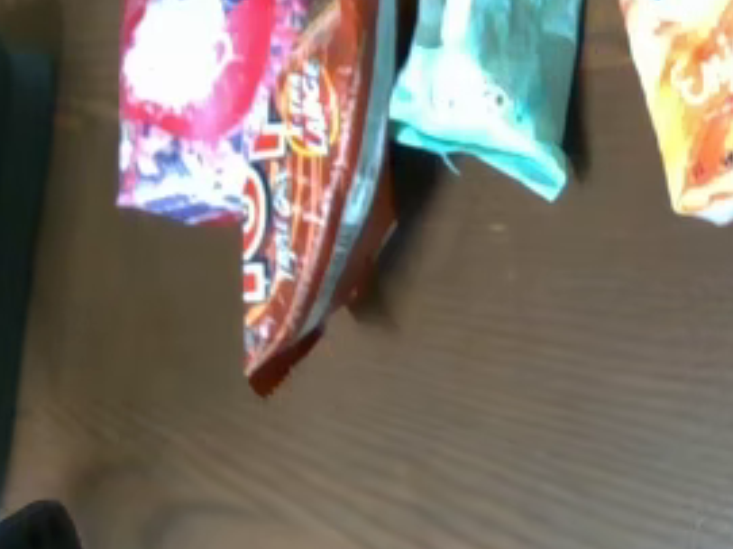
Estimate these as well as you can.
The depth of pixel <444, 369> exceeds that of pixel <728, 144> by 11.0cm.
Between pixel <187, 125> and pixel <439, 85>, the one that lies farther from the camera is pixel <187, 125>.
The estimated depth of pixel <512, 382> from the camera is 28.9cm.
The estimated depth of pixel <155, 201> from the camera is 37.5cm.
